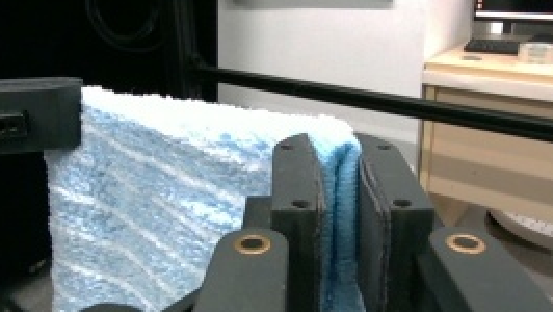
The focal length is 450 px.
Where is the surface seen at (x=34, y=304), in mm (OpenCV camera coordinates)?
(-795, 489, 1522)

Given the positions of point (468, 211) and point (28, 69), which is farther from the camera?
point (468, 211)

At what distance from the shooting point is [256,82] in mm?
1291

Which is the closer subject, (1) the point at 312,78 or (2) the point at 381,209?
(2) the point at 381,209

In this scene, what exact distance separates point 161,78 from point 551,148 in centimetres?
124.3

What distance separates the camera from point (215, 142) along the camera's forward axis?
136mm

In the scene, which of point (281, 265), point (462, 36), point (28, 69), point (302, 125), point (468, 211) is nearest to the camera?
point (281, 265)

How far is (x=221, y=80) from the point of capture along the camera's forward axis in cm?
137.8

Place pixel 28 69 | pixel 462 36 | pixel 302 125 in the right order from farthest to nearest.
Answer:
pixel 462 36, pixel 28 69, pixel 302 125

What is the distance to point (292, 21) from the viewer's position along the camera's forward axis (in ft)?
4.834

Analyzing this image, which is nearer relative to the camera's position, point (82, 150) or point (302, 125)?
point (302, 125)

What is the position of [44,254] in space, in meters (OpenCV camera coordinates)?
(-0.801, 0.342, 1.599)

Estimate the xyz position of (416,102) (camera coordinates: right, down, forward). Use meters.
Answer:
(0.316, -0.119, 1.001)

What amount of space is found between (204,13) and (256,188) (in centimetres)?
137.1

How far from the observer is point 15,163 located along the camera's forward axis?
1441mm

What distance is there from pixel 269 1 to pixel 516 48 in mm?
790

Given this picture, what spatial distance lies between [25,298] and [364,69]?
1.342 meters

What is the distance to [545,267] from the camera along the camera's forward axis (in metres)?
1.527

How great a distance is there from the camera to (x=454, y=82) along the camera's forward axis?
1.217 metres

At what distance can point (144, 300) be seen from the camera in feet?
0.600

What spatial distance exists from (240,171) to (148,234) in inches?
2.44

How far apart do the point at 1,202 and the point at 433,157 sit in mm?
1355

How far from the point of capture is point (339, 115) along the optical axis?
1.504m
